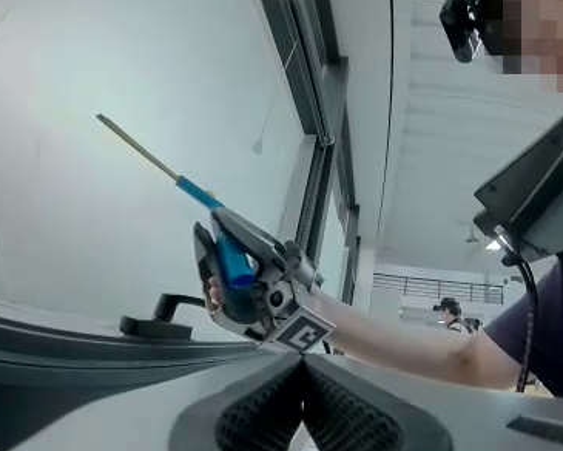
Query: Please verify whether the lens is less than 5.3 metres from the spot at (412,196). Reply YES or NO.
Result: YES
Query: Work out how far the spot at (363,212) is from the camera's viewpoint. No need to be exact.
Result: Roughly 272 centimetres.
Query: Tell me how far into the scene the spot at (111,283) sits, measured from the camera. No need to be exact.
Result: The depth is 23 centimetres.
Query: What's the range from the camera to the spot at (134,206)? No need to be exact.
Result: 26 centimetres from the camera.
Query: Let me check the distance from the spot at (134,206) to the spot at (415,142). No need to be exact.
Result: Estimated: 211 centimetres.
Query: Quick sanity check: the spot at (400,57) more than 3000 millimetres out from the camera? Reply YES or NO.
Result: NO
